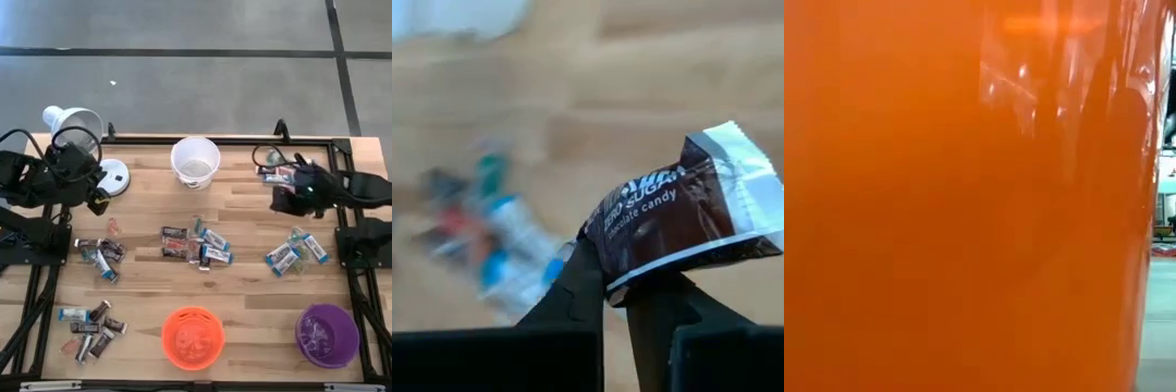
Estimate depth: point x=447, y=114.
(A) 76.1 centimeters
(B) 38.0 centimeters
B
what depth is the dark brown candy bar at x=689, y=216 at
(A) 4.7 centimeters
(B) 7.6 centimeters
B
the depth at point x=699, y=87?
(A) 33.9 centimeters
(B) 22.3 centimeters
B
What depth would a depth sensor at the camera report for point x=730, y=230?
(A) 4.5 centimeters
(B) 7.1 centimeters
B
